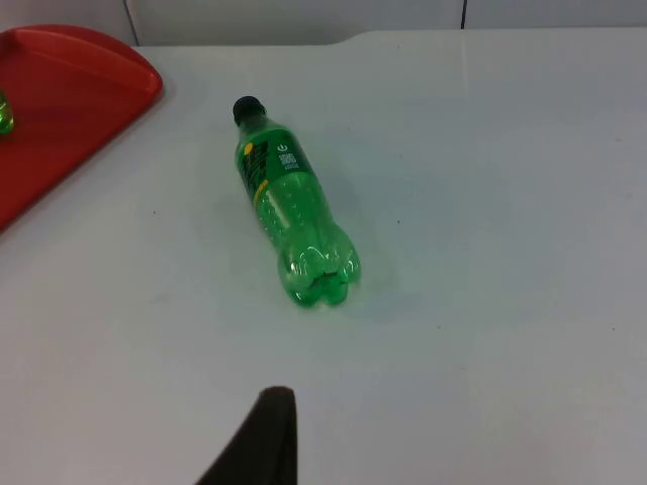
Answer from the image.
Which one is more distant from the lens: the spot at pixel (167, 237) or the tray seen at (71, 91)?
The tray seen at (71, 91).
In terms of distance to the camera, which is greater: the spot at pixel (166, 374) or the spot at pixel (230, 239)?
The spot at pixel (230, 239).
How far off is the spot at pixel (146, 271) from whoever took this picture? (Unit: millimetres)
507mm.
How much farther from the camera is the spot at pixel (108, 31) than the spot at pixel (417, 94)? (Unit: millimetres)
120mm.
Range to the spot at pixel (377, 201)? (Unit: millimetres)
543mm.
